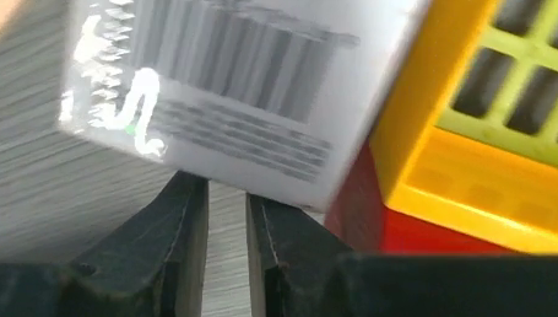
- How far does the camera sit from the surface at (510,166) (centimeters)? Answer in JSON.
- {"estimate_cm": 14.5}
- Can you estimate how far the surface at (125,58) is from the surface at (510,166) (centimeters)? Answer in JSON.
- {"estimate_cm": 10.6}
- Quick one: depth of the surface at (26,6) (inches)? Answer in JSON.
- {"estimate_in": 5.5}
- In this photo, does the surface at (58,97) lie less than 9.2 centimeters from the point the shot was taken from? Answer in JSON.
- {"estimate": false}
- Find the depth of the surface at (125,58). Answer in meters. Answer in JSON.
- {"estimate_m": 0.087}
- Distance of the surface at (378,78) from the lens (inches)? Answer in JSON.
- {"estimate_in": 3.4}
